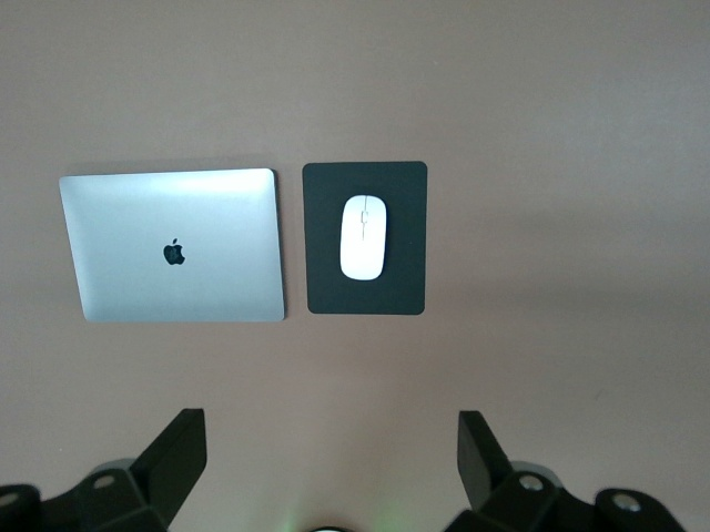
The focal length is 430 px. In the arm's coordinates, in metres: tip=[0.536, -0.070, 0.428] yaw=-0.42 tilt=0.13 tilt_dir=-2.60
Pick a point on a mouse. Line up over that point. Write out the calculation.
Mouse: at (363, 232)
Where the gripper would land: (373, 258)
Gap right in the picture ≈ -0.013 m
Gap up in the picture ≈ 0.035 m
Picture right, in the arm's axes = (cos(yaw), sin(yaw)) = (cos(-0.42), sin(-0.42)) = (0.913, -0.408)
Picture up, in the arm's axes = (-sin(yaw), cos(yaw)) = (0.408, 0.913)
Move = gap right × picture right + gap up × picture up = -0.013 × (0.913, -0.408) + 0.035 × (0.408, 0.913) = (0.002, 0.037) m
Target = tip + move = (0.536, -0.070) + (0.002, 0.037) = (0.538, -0.033) m
Length of the move = √(0.002² + 0.037²) = 0.037 m
Lined up before the move (within 0.02 m)? 0.037 ≥ 0.02, so no
